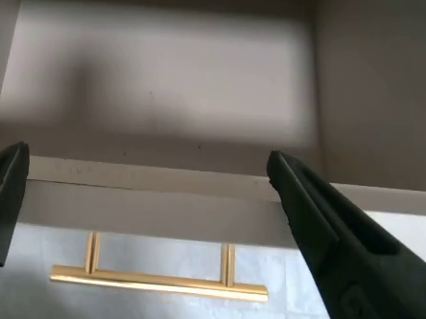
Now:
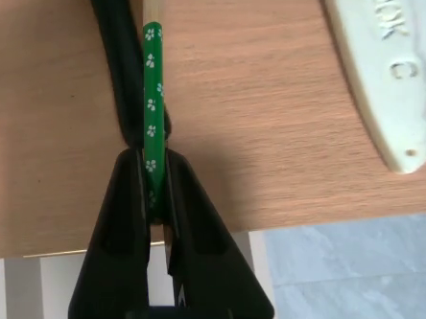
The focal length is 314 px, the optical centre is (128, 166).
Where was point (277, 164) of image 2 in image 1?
out of view
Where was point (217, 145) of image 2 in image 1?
out of view
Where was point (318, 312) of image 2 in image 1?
out of view
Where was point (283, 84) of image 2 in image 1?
out of view
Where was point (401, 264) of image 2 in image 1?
out of view
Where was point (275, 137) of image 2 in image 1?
out of view
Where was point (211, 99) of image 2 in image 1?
out of view
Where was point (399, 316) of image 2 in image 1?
out of view
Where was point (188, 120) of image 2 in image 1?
out of view
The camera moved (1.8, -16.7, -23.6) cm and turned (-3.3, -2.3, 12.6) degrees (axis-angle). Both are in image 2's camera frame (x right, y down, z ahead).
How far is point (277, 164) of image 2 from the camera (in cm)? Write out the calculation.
Same point in image 1: out of view, so can't triangulate
Depth ≈ 15.4 cm
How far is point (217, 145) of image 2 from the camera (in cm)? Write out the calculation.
Same point in image 1: out of view, so can't triangulate
Depth ≈ 15.7 cm
